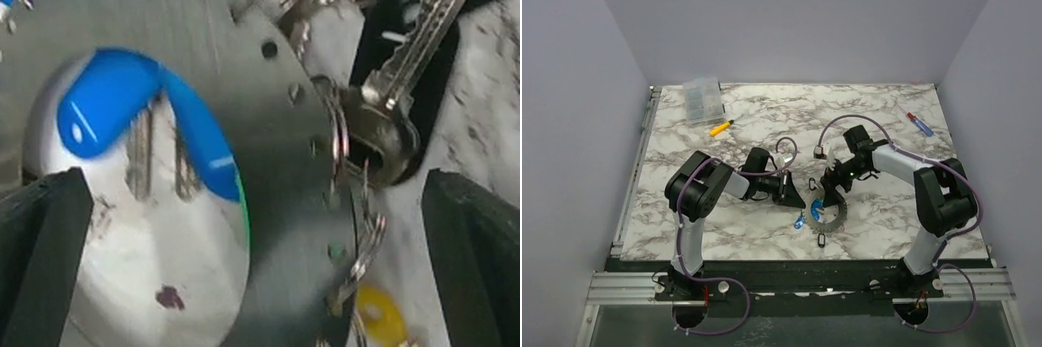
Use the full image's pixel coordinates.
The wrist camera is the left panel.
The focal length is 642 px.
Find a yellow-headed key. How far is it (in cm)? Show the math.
Pixel: (379, 322)
Opposite edges: (363, 325), (399, 307)
Size in the image = √((399 − 363)² + (325 − 307)²) = 40 px
Real size ≈ 1.1 cm
Distance = focal length × real size / size in the image = 642 × 1.1 / 40 = 17.7 cm
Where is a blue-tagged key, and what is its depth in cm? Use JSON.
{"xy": [113, 103], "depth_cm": 17.8}
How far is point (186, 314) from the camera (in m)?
0.191
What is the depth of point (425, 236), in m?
0.154
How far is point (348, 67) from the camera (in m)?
0.158
